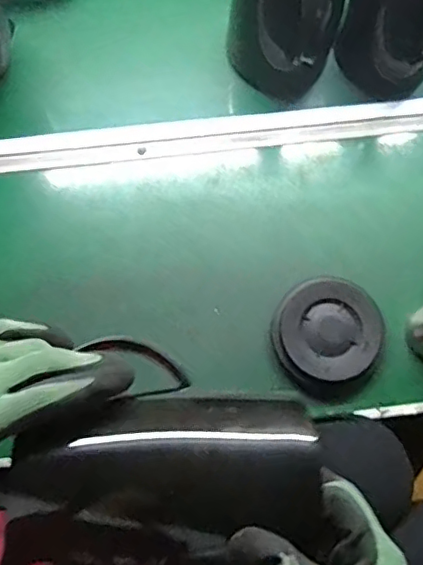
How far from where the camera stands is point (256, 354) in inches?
25.44

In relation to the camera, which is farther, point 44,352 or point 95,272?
point 95,272

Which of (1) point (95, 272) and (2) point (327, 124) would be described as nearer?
(1) point (95, 272)

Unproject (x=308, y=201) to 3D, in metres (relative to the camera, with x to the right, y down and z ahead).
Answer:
(0.117, -0.097, 0.701)

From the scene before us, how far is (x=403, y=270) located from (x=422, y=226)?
0.06 metres

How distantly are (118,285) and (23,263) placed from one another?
117 mm

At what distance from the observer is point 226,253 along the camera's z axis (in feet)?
2.22

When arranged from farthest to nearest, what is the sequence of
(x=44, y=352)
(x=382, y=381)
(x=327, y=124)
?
(x=327, y=124) → (x=382, y=381) → (x=44, y=352)

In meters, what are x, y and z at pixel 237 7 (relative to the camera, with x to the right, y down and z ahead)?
(0.030, -0.315, 0.666)

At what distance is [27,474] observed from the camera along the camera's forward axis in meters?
0.36

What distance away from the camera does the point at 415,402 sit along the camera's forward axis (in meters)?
0.65

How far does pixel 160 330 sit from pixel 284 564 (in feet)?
1.17

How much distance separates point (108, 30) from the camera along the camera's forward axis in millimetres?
771

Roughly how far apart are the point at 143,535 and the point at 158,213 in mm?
394

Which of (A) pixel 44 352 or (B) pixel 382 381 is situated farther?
(B) pixel 382 381

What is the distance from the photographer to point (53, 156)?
70.3 cm

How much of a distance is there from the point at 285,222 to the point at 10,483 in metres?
0.43

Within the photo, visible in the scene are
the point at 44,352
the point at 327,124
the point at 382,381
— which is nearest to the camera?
the point at 44,352

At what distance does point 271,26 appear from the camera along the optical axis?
646mm

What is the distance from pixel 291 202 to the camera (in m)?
0.70

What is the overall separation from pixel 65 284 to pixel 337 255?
0.31 metres

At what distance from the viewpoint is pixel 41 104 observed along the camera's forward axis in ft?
2.52

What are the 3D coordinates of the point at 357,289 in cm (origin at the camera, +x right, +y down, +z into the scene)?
(16.5, 0.8, 65.8)
